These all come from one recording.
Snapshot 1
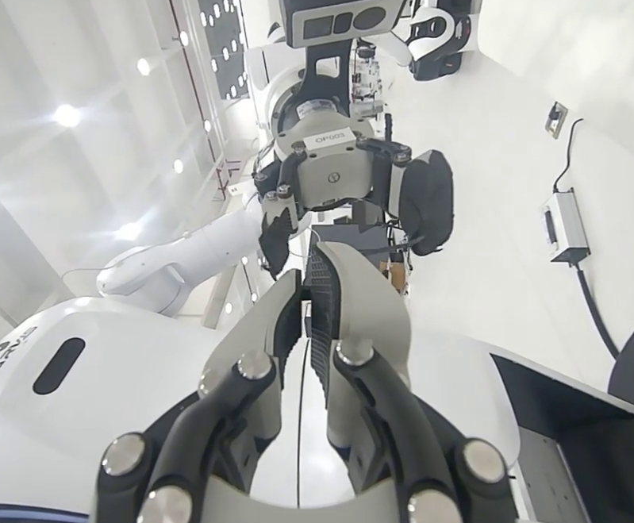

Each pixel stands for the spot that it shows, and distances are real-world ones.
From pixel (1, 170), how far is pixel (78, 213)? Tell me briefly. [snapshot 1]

Approximately 101 centimeters.

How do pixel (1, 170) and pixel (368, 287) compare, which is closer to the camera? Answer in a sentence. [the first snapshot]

The closer one is pixel (368, 287).

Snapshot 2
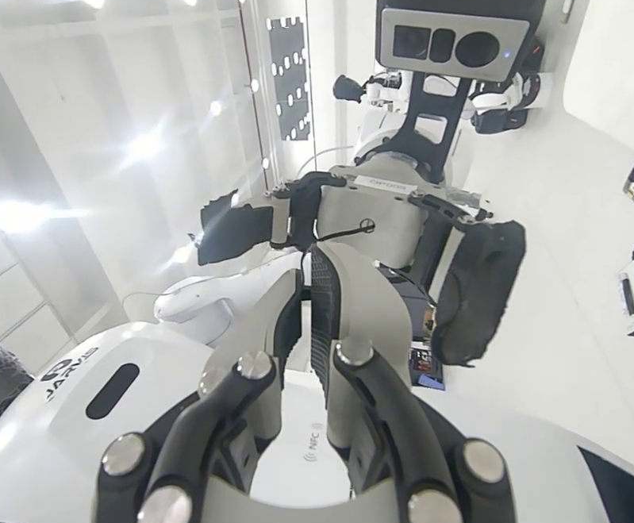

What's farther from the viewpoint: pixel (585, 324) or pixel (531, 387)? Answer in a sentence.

The farther one is pixel (531, 387).

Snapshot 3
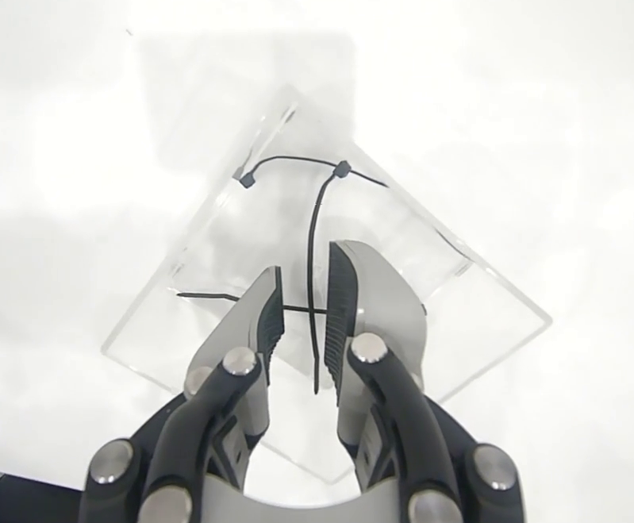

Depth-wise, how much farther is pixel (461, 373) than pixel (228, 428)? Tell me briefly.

Close to 9 centimeters.

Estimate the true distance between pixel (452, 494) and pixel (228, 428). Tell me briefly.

About 4 centimeters, straight-line.

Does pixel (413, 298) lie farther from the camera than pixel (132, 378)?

no

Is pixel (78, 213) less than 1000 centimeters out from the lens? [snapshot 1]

yes

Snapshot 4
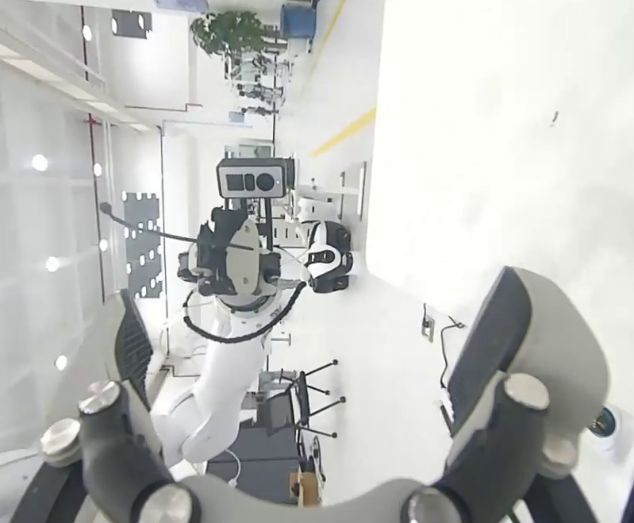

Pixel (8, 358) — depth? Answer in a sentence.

It's roughly 491 centimeters from the lens.

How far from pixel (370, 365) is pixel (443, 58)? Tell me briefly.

About 253 centimeters, straight-line.

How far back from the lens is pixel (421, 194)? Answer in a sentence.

I'd say 54 centimeters.

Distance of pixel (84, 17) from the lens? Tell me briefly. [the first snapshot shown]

495 centimeters.

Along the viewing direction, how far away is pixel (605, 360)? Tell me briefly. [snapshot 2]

About 155 centimeters.

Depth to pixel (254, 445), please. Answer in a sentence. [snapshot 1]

The depth is 8 centimeters.

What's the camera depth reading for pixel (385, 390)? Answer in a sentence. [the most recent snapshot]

Its depth is about 245 centimeters.

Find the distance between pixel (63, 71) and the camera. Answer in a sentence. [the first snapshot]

Pixel (63, 71) sits about 467 centimeters away.

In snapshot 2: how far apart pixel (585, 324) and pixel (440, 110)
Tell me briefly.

~196 centimeters

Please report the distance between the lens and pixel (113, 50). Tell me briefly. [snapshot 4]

Estimated at 646 centimeters.

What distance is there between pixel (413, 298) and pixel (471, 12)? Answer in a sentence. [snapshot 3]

My estimate is 9 centimeters.

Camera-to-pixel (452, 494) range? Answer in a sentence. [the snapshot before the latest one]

It's roughly 6 centimeters from the lens.

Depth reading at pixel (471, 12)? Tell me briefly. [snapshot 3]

11 centimeters or so.

